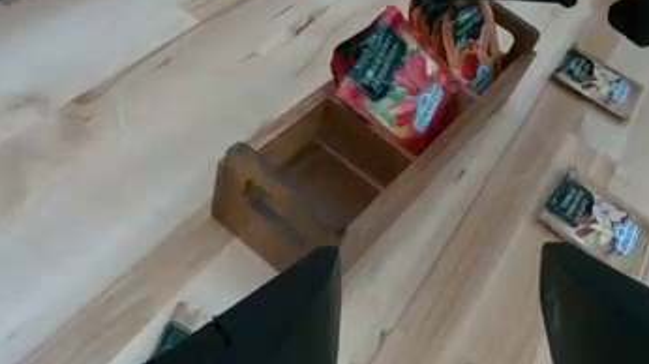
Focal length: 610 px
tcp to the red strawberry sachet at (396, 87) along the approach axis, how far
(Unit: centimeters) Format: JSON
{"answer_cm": 26.2}
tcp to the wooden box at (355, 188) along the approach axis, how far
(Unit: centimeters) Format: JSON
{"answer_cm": 24.8}
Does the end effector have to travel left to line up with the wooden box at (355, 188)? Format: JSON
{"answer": true}
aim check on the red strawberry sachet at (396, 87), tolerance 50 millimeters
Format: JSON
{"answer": true}
